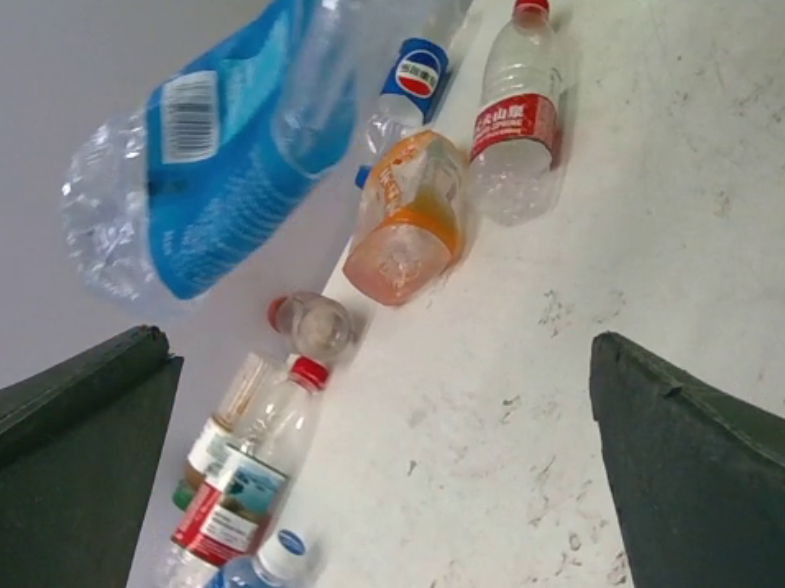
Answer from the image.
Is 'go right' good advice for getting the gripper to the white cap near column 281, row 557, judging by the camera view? No
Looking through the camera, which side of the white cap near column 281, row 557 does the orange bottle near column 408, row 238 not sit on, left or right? Left
